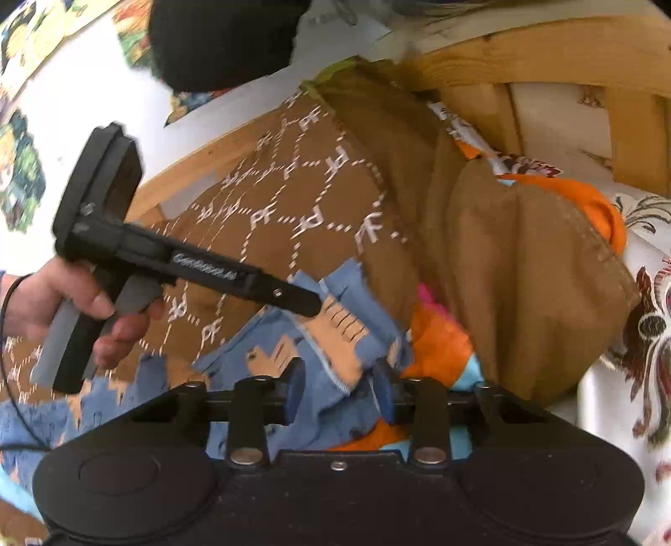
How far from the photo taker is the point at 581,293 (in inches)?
3.08

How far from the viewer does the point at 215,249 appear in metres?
0.353

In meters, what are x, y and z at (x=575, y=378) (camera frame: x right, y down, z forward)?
(0.078, 0.029, 0.080)

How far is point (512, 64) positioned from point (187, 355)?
1.454 ft

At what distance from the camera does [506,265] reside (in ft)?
0.347

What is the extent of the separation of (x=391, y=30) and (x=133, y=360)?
25.82 inches

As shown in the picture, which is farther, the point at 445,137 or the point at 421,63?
the point at 421,63

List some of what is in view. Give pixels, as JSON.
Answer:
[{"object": "white floral sheet", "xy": [629, 336]}]

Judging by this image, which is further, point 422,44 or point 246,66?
point 422,44

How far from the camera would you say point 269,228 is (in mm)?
315

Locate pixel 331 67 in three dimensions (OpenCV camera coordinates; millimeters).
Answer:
(-14, -339, 388)

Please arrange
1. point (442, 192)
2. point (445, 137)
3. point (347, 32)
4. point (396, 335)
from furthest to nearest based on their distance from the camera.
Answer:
point (347, 32), point (445, 137), point (442, 192), point (396, 335)

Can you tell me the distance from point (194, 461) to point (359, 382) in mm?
124

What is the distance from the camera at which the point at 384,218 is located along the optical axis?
242 millimetres

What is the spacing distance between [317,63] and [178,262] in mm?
571

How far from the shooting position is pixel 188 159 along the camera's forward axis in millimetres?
512

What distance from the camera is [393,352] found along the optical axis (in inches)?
6.36

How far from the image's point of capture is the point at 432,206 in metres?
0.183
